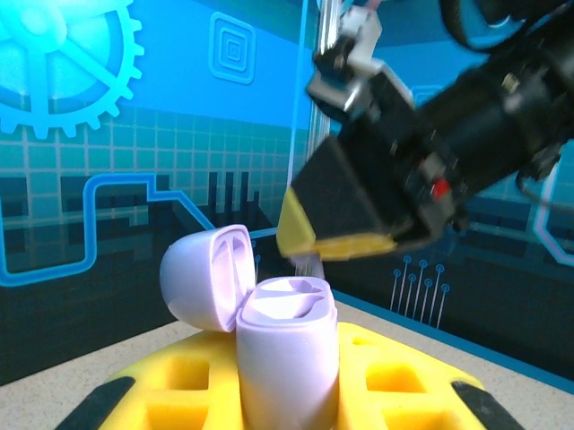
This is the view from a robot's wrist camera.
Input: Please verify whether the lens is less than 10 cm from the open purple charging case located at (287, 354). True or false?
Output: true
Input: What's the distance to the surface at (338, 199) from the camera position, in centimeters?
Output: approximately 17.2 cm
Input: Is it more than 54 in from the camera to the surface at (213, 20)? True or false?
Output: false
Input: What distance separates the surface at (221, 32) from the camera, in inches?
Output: approximately 25.7 in
